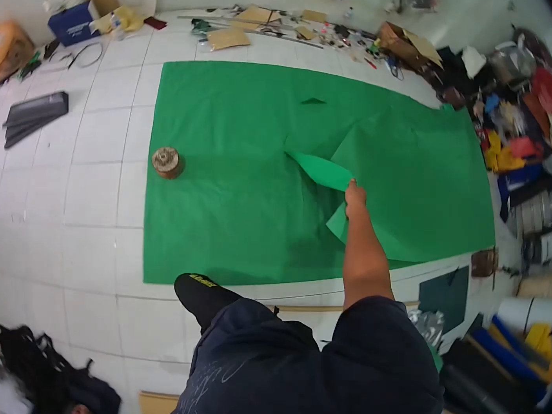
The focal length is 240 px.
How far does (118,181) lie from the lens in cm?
115.7

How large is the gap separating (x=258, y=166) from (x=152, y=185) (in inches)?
24.15

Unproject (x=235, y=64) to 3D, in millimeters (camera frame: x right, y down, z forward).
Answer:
(-252, -1028, 1508)

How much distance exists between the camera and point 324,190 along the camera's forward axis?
1.51m

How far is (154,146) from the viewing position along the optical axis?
4.103 ft

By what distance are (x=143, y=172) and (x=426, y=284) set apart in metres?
2.01

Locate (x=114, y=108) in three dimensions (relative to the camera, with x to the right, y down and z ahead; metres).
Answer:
(-1.040, -0.665, 1.227)

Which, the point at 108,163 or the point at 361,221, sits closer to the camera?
the point at 361,221

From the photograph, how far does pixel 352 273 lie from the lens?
1.307 ft

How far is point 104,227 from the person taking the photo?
43.19 inches

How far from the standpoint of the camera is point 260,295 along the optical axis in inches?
47.10

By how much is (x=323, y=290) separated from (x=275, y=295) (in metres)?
0.31

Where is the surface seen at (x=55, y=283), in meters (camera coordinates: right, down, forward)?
(-1.341, 0.499, 0.966)

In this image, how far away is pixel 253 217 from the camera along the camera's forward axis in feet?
4.25

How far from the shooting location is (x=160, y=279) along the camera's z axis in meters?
1.12

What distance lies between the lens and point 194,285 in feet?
2.22

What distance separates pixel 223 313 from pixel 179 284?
0.29 meters

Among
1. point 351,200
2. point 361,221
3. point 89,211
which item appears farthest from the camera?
point 89,211

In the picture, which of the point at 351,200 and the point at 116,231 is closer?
the point at 351,200

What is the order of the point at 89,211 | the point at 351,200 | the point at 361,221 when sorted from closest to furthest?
the point at 361,221
the point at 351,200
the point at 89,211

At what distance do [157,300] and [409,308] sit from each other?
1.71 meters

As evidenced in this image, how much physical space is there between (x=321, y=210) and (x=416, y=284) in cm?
96.6
